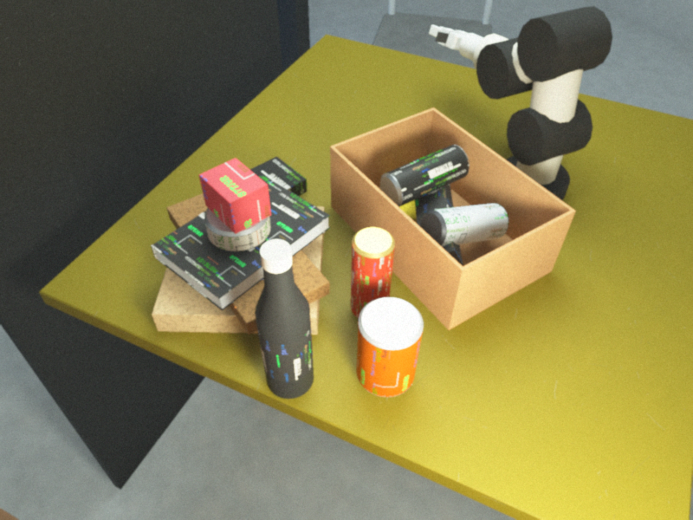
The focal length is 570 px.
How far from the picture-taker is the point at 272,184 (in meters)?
0.855

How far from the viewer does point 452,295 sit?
73.6 centimetres

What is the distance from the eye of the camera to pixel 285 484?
1480 mm

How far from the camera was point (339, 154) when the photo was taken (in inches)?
33.50

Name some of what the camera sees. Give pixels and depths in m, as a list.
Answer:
- can (465,224): 0.796 m
- book (237,267): 0.739 m

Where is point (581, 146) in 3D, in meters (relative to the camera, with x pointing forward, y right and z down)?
(0.900, 0.368, -0.178)

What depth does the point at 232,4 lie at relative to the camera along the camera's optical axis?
4.061 feet

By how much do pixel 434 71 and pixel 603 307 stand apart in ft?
2.231

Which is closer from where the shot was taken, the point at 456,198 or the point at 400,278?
the point at 400,278

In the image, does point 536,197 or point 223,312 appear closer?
point 223,312

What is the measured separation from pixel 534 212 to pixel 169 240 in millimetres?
515

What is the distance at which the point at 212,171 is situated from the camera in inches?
28.89

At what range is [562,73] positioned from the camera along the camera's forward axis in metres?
0.804

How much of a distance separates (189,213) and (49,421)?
108.6cm

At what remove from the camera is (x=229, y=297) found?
72.3cm

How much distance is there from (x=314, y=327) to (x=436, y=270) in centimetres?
17.6

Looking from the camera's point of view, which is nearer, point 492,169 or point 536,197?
point 536,197

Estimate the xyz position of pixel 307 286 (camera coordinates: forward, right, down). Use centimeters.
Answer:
(75.0, -5.1, 3.4)
